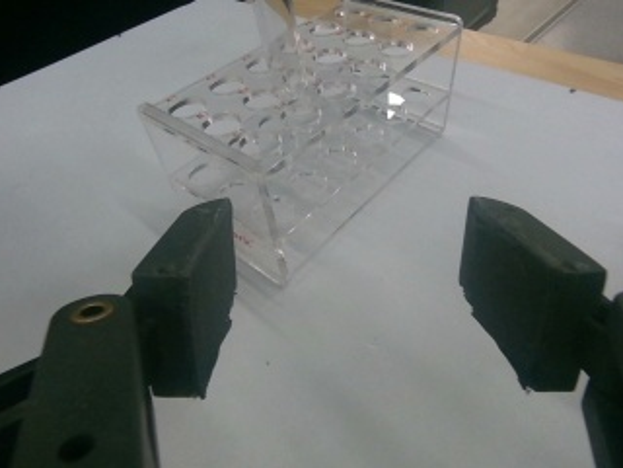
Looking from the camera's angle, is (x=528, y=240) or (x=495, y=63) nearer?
(x=528, y=240)

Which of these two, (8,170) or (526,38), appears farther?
(526,38)

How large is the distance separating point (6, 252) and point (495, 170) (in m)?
0.285

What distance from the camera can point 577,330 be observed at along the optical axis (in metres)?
0.074

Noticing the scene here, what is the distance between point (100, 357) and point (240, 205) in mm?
123

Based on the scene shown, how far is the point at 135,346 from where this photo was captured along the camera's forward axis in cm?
6.4

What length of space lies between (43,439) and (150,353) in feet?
0.086

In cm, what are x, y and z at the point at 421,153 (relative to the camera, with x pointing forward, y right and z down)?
(26.5, 6.9, -5.1)

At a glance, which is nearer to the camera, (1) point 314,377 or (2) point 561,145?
(1) point 314,377

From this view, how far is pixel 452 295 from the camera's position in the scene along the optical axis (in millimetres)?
195

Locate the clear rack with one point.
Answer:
[316, 108]

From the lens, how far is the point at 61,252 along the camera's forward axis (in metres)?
0.235

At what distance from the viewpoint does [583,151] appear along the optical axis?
9.98 inches

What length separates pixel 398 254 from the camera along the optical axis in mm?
214

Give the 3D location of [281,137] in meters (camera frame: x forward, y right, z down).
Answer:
(0.173, -0.012, -0.039)

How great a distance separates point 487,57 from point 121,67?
0.332 m

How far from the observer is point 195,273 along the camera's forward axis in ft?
0.252

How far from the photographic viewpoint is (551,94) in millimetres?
297
